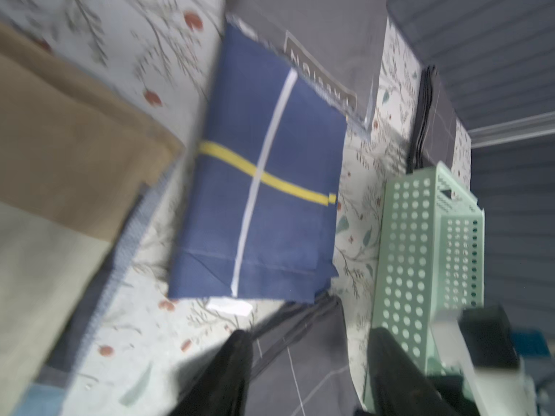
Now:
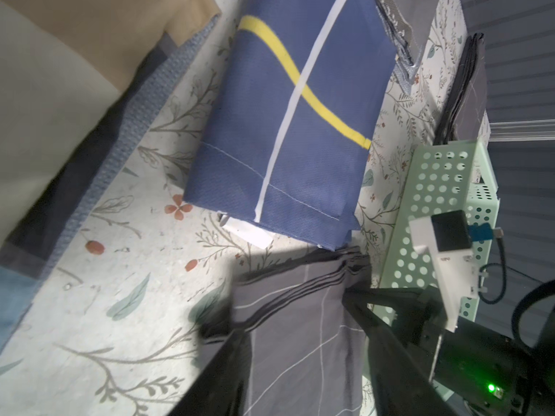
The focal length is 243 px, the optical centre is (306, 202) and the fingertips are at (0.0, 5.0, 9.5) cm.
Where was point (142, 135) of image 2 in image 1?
[131, 259]
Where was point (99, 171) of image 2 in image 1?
[102, 294]
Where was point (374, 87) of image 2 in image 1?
[329, 152]
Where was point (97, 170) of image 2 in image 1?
[100, 295]
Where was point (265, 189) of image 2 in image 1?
[239, 267]
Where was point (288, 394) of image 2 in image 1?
out of view
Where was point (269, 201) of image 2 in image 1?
[244, 275]
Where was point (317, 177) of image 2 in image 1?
[286, 241]
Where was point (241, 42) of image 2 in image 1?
[201, 163]
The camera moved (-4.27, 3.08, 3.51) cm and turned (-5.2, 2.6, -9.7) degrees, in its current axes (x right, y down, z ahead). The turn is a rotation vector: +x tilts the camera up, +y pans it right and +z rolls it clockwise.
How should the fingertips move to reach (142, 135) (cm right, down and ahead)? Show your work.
Same point in image 1: (131, 259)
Lens distortion: small, but non-square pixels can throw off triangulation
Depth ≈ 12.6 cm
Right of the camera ≈ -8.6 cm
Down from the camera ≈ -3.2 cm
Offset = (right, down, depth) − fingertips = (-8.6, -3.2, 12.6) − (0.0, 5.0, 9.5) = (-8.6, -8.2, 3.1) cm
Is that point where the fingertips would close? no
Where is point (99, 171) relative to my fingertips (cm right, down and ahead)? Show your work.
Same point in image 1: (102, 294)
Lens distortion: small, but non-square pixels can throw off triangulation
Depth ≈ 11.3 cm
Right of the camera = (x − centre x) × depth / focal length = (99 − 306) × 11.3 / 243 = -9.6 cm
Down from the camera = (y − centre y) × depth / focal length = (171 − 202) × 11.3 / 243 = -1.4 cm
Offset = (right, down, depth) − fingertips = (-9.6, -1.4, 11.3) − (0.0, 5.0, 9.5) = (-9.6, -6.4, 1.8) cm
Is that point where the fingertips would close? no
